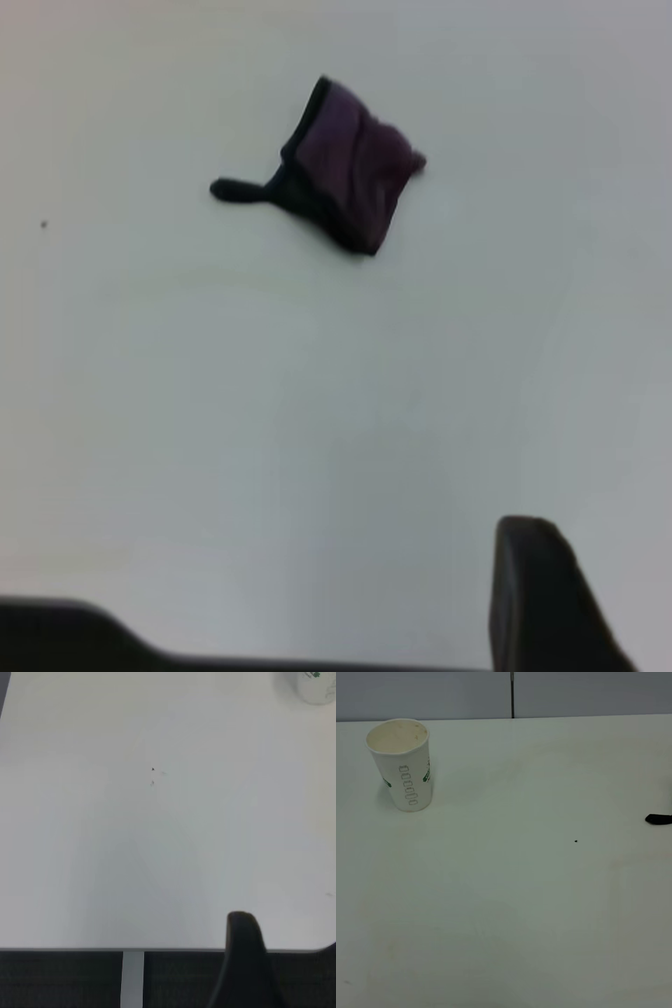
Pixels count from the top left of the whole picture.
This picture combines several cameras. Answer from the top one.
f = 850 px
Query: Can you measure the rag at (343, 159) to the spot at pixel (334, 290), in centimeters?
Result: 9.7 centimeters
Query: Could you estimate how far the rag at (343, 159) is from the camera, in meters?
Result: 0.592 meters
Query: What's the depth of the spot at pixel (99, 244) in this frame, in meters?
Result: 0.564 meters
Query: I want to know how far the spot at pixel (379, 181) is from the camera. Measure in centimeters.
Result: 59.2 centimeters
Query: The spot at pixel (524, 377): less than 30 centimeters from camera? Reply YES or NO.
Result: NO
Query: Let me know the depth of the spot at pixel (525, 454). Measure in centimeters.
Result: 51.4 centimeters
